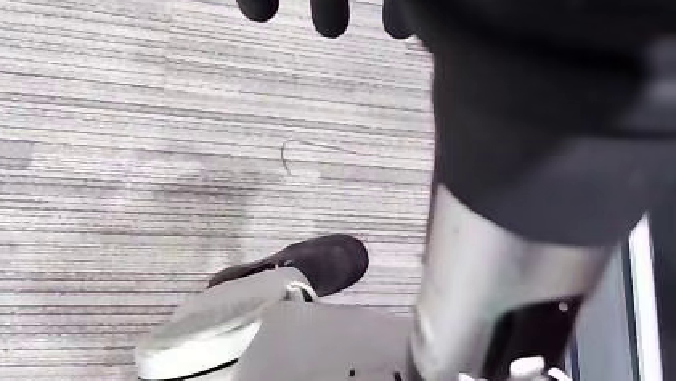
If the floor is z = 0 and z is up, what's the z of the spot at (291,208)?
It's 0.000m up.
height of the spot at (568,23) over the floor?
Its height is 0.540m.
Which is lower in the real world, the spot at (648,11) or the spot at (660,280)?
It's the spot at (660,280).
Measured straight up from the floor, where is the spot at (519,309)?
It's 0.506m up.
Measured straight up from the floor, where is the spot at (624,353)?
Its height is 0.142m.
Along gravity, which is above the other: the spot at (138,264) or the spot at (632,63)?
The spot at (632,63) is higher.
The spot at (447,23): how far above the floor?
It's 0.530m up.
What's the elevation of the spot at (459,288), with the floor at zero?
It's 0.501m up.
